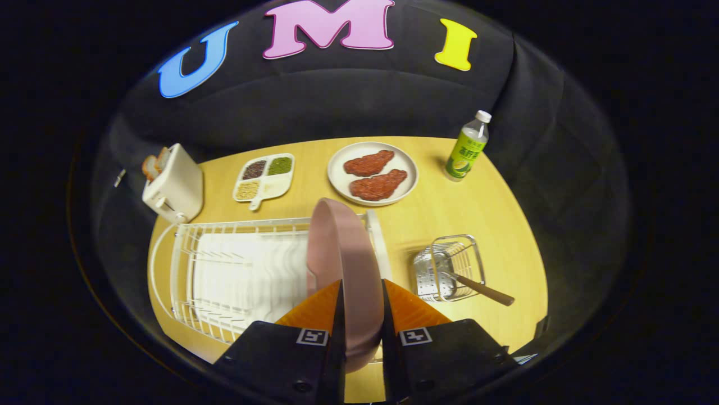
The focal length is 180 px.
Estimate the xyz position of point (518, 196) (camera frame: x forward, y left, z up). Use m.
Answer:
(0.652, -0.736, 0.073)

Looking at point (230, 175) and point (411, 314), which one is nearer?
point (411, 314)

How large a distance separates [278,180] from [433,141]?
46.5cm

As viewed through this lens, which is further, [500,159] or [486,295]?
[500,159]

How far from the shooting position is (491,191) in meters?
0.404

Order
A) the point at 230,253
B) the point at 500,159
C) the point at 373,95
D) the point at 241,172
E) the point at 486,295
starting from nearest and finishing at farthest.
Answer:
the point at 486,295, the point at 230,253, the point at 241,172, the point at 373,95, the point at 500,159

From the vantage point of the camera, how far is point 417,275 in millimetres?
269

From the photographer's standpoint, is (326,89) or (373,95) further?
(373,95)

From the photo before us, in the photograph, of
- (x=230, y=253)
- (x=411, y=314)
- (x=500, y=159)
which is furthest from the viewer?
(x=500, y=159)

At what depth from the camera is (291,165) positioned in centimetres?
41.0

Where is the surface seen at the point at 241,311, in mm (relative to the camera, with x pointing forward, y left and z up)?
(219, 218, -206)

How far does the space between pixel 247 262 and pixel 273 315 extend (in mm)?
118

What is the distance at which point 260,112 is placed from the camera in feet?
1.320

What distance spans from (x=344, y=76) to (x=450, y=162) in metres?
0.384

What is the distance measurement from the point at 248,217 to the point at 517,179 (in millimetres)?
1013

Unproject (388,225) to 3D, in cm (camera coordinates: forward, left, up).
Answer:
(34.4, -4.5, -3.3)

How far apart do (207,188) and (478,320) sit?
743mm

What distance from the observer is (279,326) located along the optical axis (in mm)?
63

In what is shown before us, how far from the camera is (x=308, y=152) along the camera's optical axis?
1.510 feet

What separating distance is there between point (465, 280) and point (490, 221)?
0.757 feet

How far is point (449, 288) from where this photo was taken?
26.1 cm

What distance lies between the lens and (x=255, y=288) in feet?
0.815

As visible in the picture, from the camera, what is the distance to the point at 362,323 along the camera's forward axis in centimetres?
7.7
